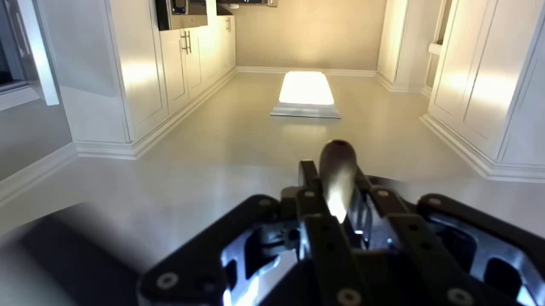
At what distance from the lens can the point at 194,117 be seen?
2298 mm

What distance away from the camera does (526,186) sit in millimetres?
1532

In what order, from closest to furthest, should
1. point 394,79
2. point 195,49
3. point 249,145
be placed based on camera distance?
1. point 249,145
2. point 195,49
3. point 394,79

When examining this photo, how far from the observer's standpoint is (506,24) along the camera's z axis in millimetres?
1543

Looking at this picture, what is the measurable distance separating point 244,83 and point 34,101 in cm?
220.7

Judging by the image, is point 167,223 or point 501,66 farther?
point 501,66

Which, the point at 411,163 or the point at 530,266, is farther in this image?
the point at 411,163

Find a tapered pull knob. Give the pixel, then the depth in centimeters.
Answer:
[338,174], 13.9 centimeters

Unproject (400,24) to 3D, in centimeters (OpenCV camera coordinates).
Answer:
(133.6, -137.6, 330.2)

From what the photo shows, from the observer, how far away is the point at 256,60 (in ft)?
13.320

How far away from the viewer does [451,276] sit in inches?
2.99

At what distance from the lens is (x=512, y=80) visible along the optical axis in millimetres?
1471

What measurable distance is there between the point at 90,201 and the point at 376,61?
12.280 feet

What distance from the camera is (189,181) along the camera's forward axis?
1447mm

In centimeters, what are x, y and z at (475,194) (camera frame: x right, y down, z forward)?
(92.7, 18.6, 144.1)

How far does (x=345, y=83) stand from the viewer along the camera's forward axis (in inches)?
145.57

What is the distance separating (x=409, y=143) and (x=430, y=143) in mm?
142

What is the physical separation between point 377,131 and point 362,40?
219.9 centimetres
